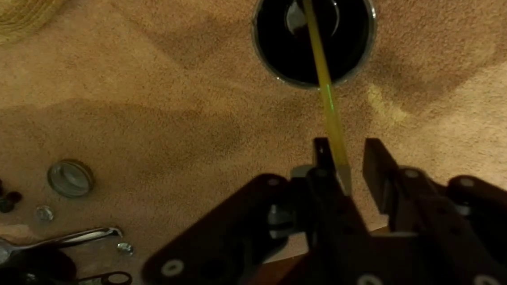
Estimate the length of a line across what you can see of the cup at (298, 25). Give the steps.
Physical size ≈ 7.4 cm
Opposite edges: (252, 26), (375, 25)
Apparent size = √((375 - 252)² + (26 - 25)²) = 123 px
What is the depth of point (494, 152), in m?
0.312
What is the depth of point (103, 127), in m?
0.325
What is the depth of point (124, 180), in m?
0.348
